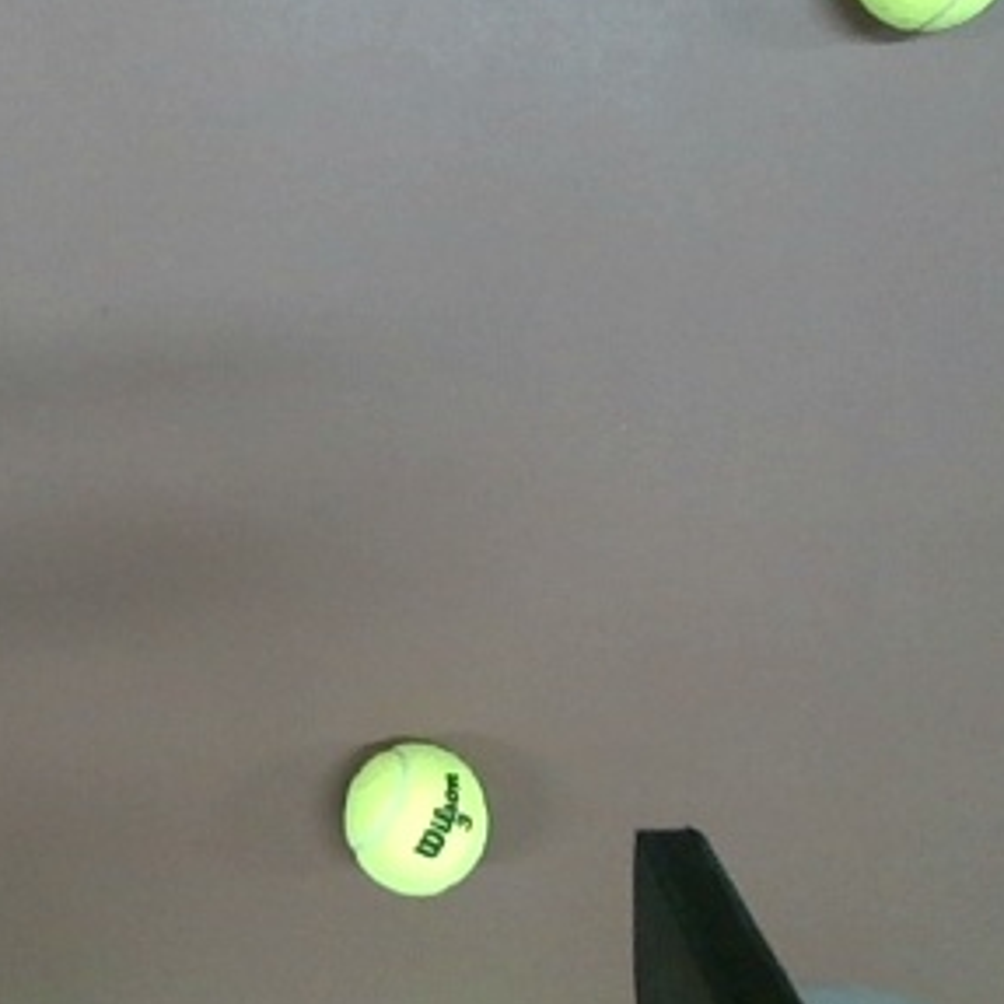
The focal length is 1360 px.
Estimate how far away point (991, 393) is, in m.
0.643
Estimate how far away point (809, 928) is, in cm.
69.3
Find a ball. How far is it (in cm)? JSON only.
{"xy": [411, 816], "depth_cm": 62.0}
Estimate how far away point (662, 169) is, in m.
0.625
